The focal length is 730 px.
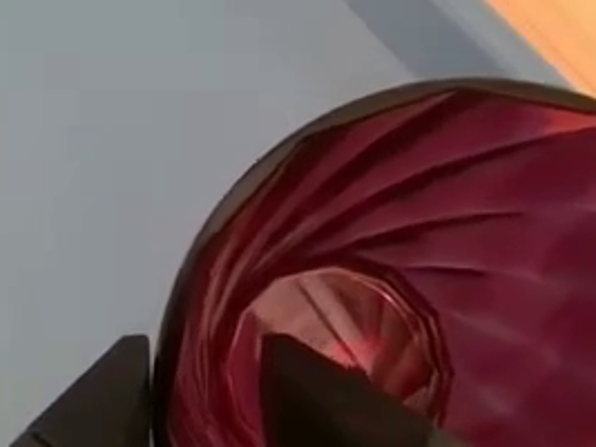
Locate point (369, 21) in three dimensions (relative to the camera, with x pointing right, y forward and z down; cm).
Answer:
(2.1, 24.1, -6.4)

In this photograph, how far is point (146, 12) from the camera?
0.249 meters

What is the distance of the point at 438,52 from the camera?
239 mm

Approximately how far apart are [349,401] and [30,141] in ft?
0.657

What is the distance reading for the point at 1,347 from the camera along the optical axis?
24.3 centimetres

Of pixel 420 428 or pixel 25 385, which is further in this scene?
pixel 25 385

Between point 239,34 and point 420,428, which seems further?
point 239,34

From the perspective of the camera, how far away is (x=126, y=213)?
24.7cm

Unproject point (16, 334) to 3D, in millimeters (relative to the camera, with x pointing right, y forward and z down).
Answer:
(-99, 244, 39)

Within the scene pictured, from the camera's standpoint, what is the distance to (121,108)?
248 millimetres

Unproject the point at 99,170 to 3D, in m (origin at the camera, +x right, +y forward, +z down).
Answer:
(-0.069, 0.248, -0.018)

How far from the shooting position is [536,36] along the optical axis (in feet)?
0.777

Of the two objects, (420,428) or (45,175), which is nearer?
(420,428)

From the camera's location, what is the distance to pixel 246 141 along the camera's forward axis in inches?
9.61

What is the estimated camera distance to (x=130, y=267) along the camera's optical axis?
0.802 ft

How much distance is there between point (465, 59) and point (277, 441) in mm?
166

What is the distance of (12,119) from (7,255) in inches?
1.94

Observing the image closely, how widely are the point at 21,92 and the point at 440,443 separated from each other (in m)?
0.219

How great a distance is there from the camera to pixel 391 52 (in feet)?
0.791

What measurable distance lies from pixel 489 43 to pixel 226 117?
82 mm

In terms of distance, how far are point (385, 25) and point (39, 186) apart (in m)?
0.128
